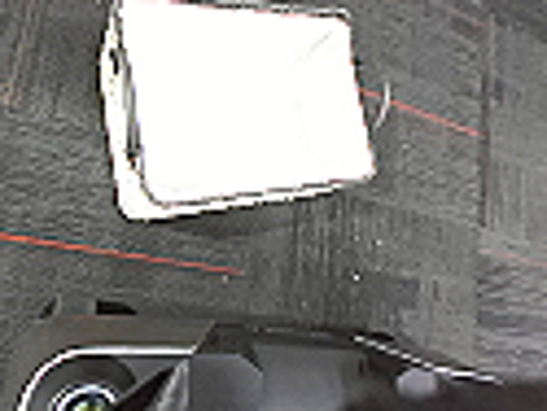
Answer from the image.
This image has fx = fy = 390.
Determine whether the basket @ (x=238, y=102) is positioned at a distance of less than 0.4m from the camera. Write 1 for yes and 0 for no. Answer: 0
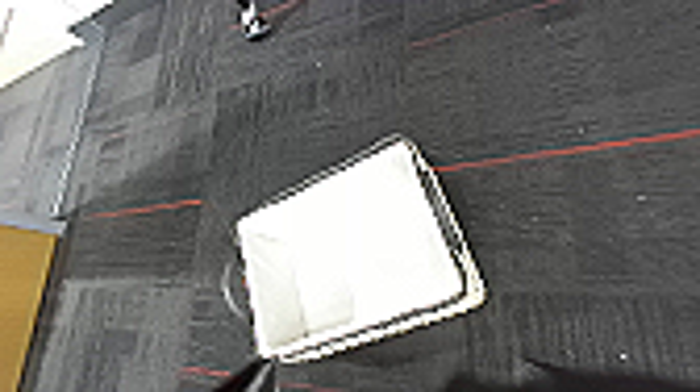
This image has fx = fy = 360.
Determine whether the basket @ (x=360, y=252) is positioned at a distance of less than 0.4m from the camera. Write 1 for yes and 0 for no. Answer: 0
